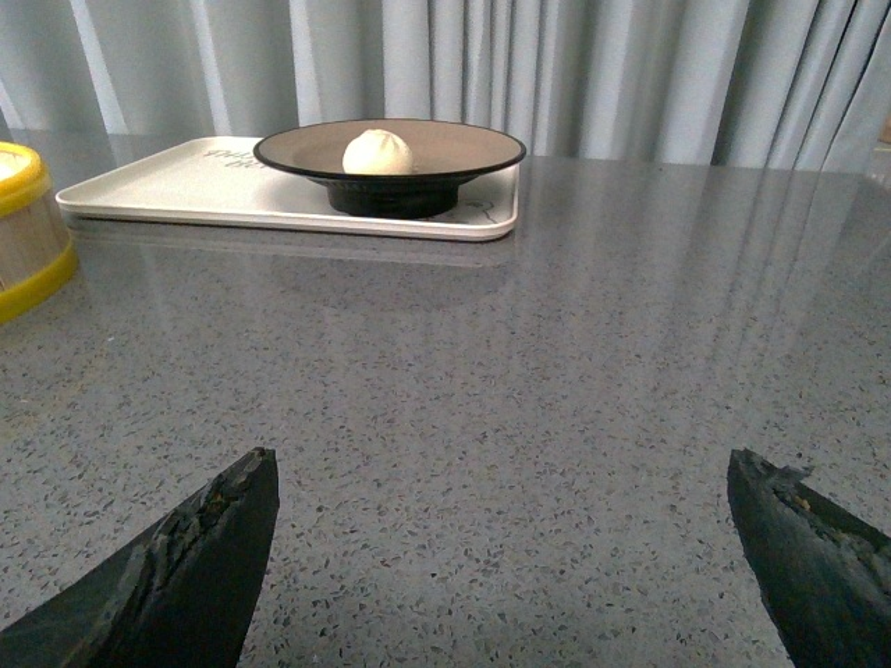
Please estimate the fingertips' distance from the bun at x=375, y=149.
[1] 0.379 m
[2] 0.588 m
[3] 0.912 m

1

